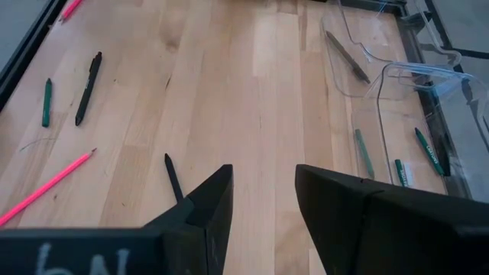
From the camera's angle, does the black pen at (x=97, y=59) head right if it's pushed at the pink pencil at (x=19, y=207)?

No.

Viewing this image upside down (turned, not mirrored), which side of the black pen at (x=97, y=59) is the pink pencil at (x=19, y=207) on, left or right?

Right.

